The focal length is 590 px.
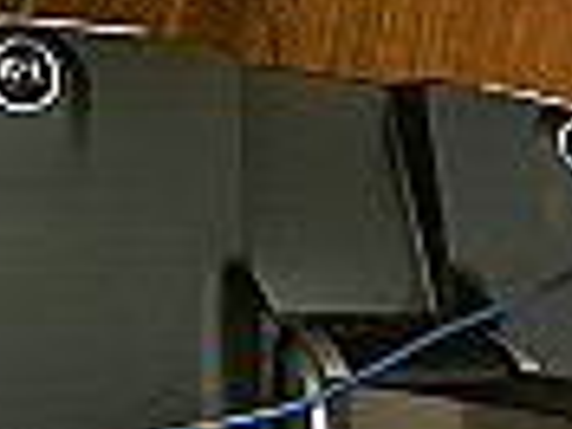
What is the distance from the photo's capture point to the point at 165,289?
415 mm

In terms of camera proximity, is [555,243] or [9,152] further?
[555,243]

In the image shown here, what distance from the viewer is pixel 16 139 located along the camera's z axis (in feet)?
1.317

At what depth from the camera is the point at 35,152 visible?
0.405 metres

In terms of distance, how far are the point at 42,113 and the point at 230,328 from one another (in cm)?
20.6

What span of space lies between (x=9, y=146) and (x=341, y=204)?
28.4cm

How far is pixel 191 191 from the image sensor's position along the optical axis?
17.46 inches

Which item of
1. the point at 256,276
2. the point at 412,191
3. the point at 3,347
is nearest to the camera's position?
the point at 3,347

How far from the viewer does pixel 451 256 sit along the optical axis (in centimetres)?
54.3

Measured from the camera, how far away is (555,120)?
0.640 metres

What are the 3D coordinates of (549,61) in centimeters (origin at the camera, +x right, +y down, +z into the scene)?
(44.4, -26.1, 105.6)

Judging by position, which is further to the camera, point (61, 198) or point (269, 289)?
point (269, 289)

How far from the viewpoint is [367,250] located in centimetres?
53.8

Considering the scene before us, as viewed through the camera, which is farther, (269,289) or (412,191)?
(412,191)

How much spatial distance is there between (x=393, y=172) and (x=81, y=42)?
30.9 centimetres

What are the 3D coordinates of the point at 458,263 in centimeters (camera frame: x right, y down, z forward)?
(15.2, 4.4, 54.4)

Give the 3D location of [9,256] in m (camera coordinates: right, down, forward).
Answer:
(-0.187, 0.029, 0.383)

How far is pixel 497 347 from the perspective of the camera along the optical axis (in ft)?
1.393

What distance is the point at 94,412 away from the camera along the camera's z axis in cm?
37.5

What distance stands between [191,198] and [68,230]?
9.4cm

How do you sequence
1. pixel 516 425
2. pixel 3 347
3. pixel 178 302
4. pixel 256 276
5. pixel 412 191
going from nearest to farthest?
pixel 516 425 < pixel 3 347 < pixel 178 302 < pixel 256 276 < pixel 412 191

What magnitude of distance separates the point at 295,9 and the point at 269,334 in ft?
1.968

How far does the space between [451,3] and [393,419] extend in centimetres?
83.1
